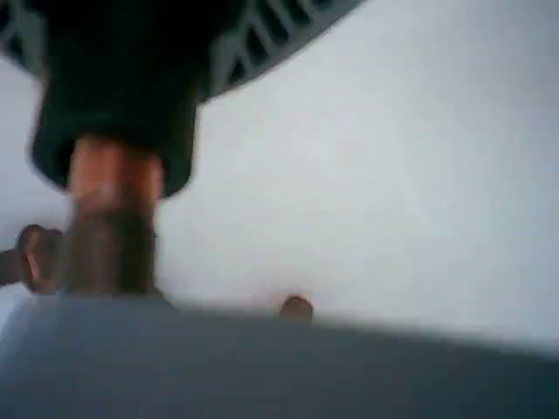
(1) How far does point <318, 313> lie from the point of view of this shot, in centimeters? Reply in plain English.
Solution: Along the camera's viewing axis, point <318, 313> is 23.1 centimeters out.
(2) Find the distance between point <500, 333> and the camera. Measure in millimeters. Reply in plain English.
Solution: Looking through the camera, point <500, 333> is about 233 millimeters away.
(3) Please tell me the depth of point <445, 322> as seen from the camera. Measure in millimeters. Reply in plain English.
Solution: The range from the camera to point <445, 322> is 235 millimeters.
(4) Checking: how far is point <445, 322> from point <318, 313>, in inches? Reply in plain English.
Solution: The distance separating point <445, 322> and point <318, 313> is roughly 3.0 inches.
